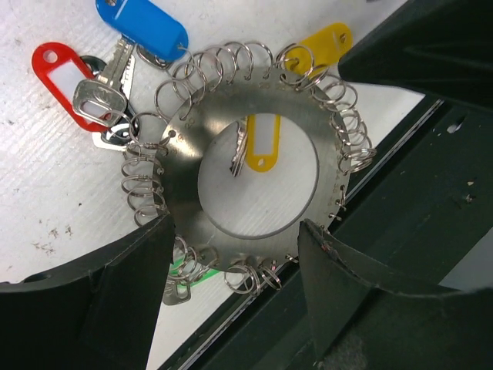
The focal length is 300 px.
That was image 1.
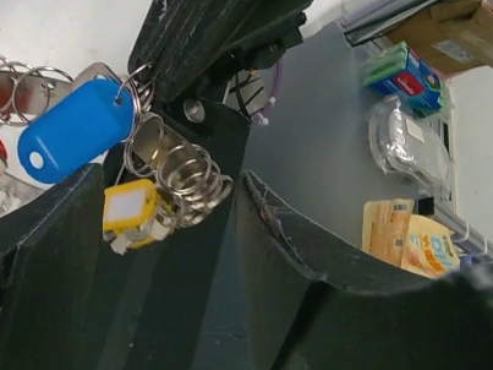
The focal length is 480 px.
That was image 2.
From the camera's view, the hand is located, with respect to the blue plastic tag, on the right.
